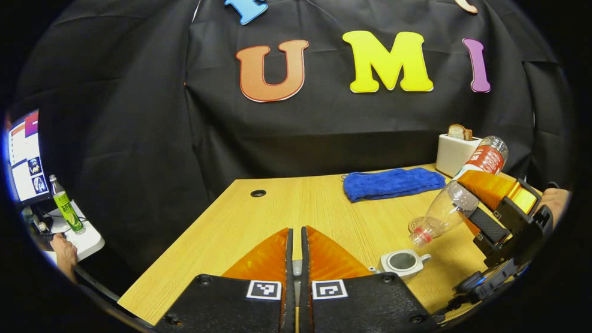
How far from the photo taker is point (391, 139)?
661 mm

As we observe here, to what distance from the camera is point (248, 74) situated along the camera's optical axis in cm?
69.9

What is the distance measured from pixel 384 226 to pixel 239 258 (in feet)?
1.05

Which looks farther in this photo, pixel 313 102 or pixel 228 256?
pixel 313 102

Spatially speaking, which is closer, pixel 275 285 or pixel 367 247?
pixel 275 285

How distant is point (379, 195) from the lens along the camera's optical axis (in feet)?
1.70

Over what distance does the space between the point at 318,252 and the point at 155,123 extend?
2.638 ft

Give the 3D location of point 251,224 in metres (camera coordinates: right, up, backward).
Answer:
(-0.110, -0.164, -0.446)

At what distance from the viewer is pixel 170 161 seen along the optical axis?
2.231ft

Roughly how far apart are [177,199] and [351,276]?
33.04 inches

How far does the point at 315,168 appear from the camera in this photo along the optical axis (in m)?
0.77

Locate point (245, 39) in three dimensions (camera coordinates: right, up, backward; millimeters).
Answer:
(-236, 646, -672)

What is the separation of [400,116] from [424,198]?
36.1 cm

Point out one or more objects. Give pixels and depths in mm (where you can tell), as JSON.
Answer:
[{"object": "blue cloth", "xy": [394, 183], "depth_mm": 535}, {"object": "wooden table", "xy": [253, 225], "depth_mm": 443}, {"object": "green bottle", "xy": [65, 210]}, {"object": "monitor", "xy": [26, 156]}, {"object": "white flowered teapot", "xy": [403, 261]}, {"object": "white toaster", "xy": [455, 152], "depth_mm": 498}]

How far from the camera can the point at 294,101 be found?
2.267 feet

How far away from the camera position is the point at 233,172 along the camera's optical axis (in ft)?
2.77

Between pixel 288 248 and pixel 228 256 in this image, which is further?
pixel 228 256

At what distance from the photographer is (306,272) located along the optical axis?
8.5 cm
